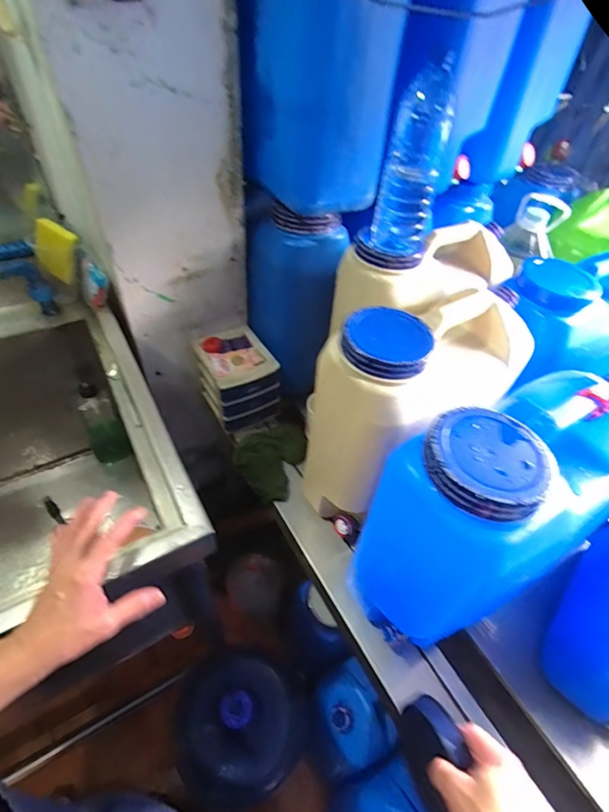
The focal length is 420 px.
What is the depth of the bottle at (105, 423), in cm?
99.9
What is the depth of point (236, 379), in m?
0.869
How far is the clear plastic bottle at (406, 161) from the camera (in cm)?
61.0
